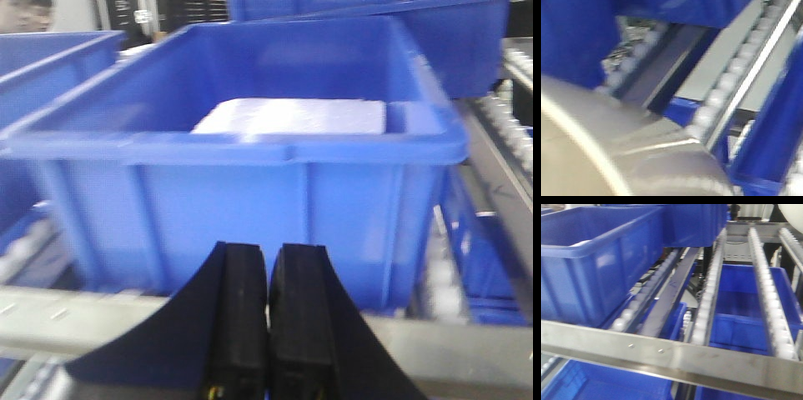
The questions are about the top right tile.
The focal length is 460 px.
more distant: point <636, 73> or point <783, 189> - point <636, 73>
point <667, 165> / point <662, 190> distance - 1.1 centimeters
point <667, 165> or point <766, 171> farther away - point <766, 171>
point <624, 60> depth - 69.9 centimeters
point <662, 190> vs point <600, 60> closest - point <662, 190>
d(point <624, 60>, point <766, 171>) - 42.7 centimeters
